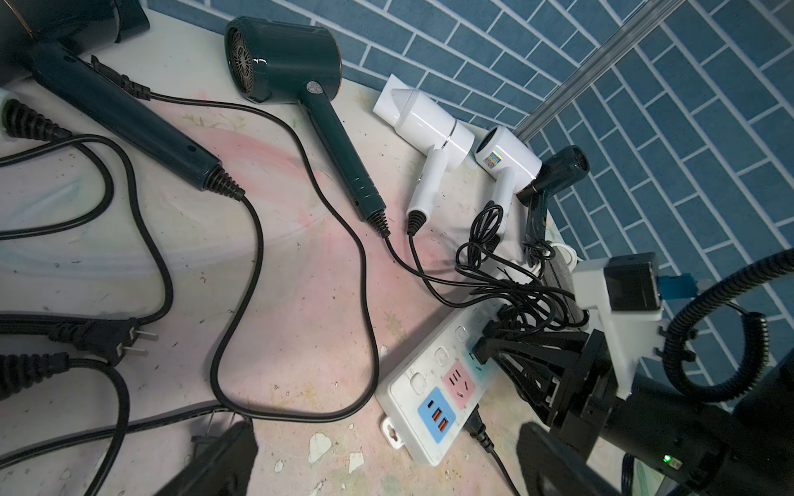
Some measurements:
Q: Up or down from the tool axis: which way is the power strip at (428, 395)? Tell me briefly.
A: The gripper should go down.
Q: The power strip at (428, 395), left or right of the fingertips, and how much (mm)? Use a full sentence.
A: The side offset from the fingertips to the power strip at (428, 395) works out to 38 mm right.
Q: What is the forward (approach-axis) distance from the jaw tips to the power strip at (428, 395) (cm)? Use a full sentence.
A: The approach-axis offset between the TCP and the power strip at (428, 395) is 11.9 cm.
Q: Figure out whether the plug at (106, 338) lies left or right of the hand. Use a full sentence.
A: Relative to my fingers, the plug at (106, 338) is on my left.
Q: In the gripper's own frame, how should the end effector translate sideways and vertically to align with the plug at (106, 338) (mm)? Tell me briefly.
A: You'd move 177 mm left and 28 mm down.
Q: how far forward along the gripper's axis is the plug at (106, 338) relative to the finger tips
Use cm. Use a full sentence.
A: The axial distance from the jaws to the plug at (106, 338) is 7.4 cm.
